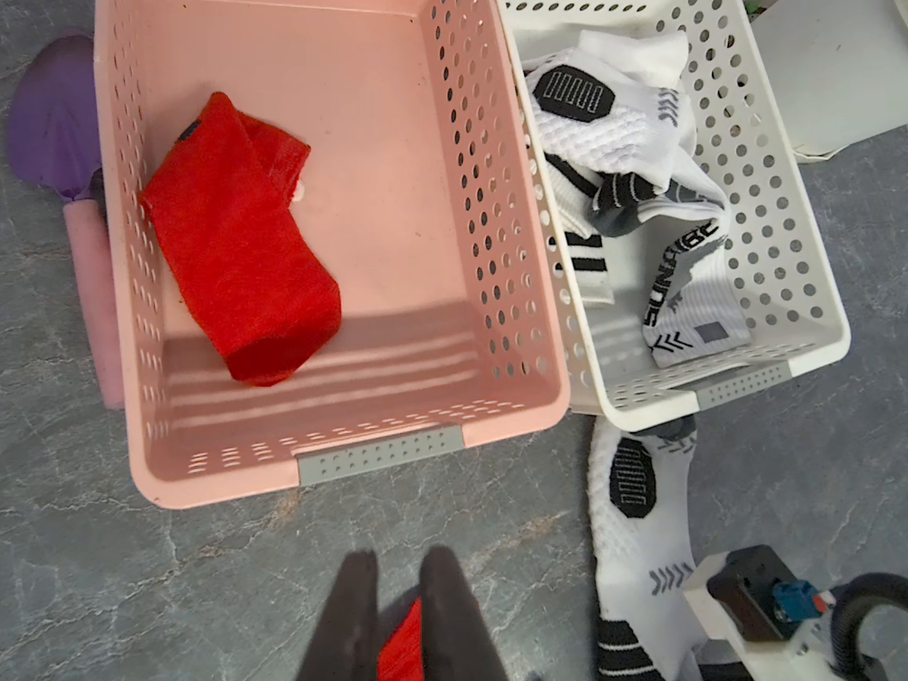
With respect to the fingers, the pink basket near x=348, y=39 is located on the left.
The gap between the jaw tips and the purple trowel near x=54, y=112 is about 299 millimeters.
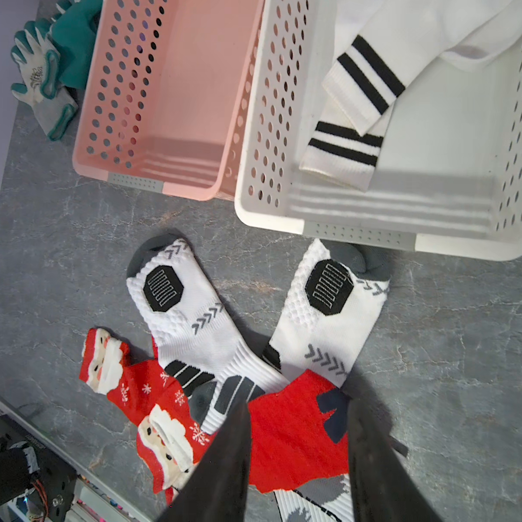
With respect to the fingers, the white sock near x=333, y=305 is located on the right.
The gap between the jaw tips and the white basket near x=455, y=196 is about 233 millimeters.
